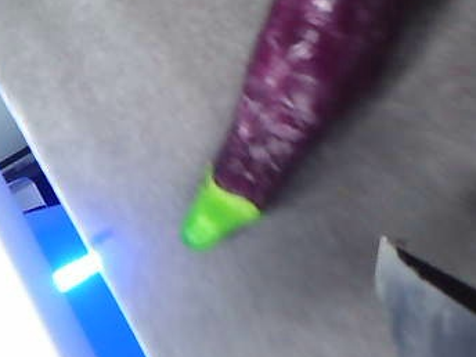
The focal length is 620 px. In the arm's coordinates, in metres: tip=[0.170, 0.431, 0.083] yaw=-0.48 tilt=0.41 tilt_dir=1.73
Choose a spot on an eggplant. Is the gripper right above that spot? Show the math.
Eggplant: pixel (341, 18)
Spot straight below the gripper: (215, 219)
Error right in the image ≈ 0.035 m
Error up in the image ≈ 0.056 m
Image right, in the arm's axes = (cos(yaw), sin(yaw)) = (cos(-0.48), sin(-0.48)) = (0.887, -0.462)
Image up, in the arm's axes = (-sin(yaw), cos(yaw)) = (0.462, 0.887)
Move = error right × image right + error up × image up = 0.035 × (0.887, -0.462) + 0.056 × (0.462, 0.887) = (0.057, 0.034) m
New position = tip + move = (0.170, 0.431) + (0.057, 0.034) = (0.227, 0.465) m
Length of the move = √(0.057² + 0.034²) = 0.066 m
Lined up (within 0.02 m)? 0.066 ≥ 0.02, so no
